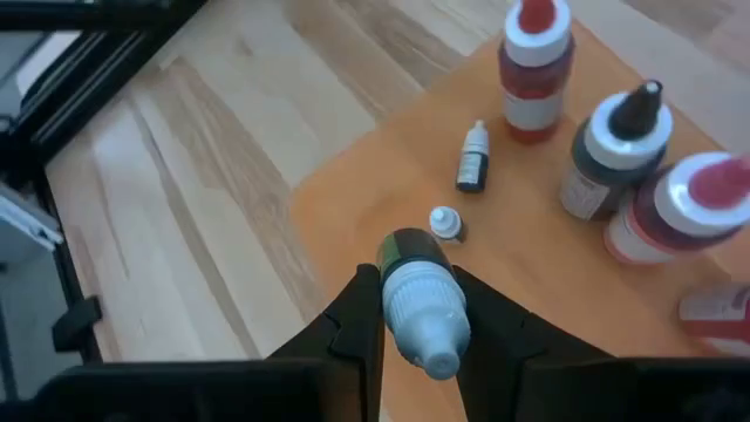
With the camera as the reference point, is the tiny bottle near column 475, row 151 farther or closer than the white cap near column 423, row 294?
1: farther 2: closer
Answer:
1
Considering only the vertical axis of the image, is the tiny bottle down or up from the white cap near column 423, row 294?
1: up 2: down
Answer:
1
Is the white cap near column 423, row 294 less than 4 cm in width?
1: Yes 2: No
Answer:
1
